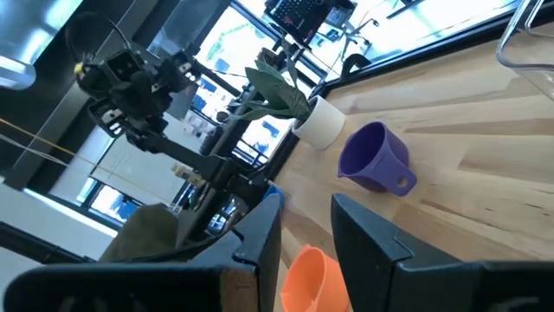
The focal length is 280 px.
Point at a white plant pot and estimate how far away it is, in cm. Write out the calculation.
Position in the image: (318, 131)
Endpoints: (306, 142), (332, 106)
Apparent span = √((332 − 306)² + (142 − 106)²) = 44 px
True span ≈ 9.2 cm
Distance = focal length × true span / apparent span = 280 × 9.2 / 44 = 58.5 cm
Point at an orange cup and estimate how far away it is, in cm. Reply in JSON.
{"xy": [303, 289], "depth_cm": 34.7}
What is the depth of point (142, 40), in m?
3.167
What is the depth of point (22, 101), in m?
2.766
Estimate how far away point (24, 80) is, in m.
2.115
